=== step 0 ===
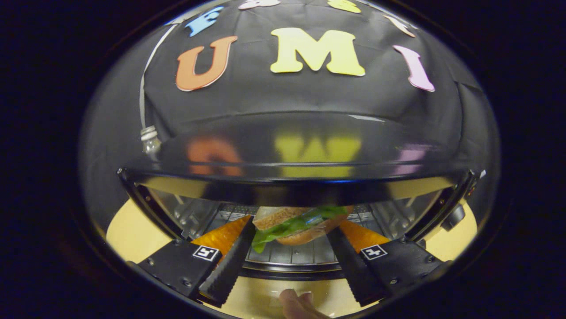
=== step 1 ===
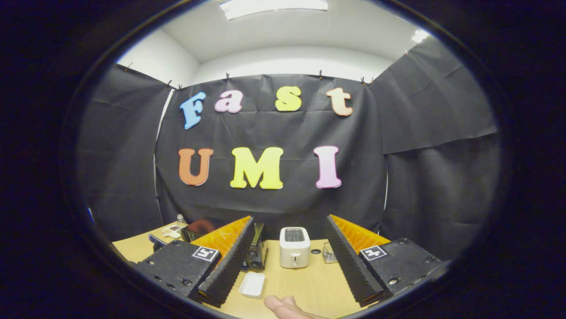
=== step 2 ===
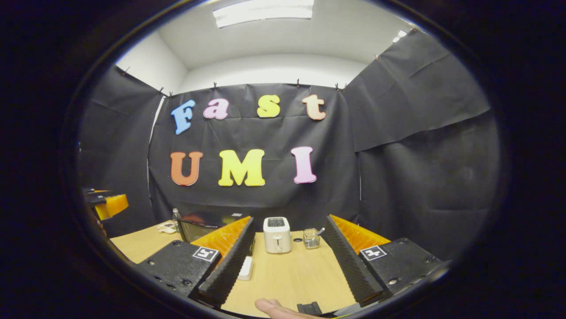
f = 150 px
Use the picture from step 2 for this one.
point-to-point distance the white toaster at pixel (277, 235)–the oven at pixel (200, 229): 14.1 in.
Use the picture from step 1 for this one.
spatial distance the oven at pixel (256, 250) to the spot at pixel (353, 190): 28.4 in.
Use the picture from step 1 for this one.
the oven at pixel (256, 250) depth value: 16.2 in.
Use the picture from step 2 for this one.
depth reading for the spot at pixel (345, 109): 44.8 in.
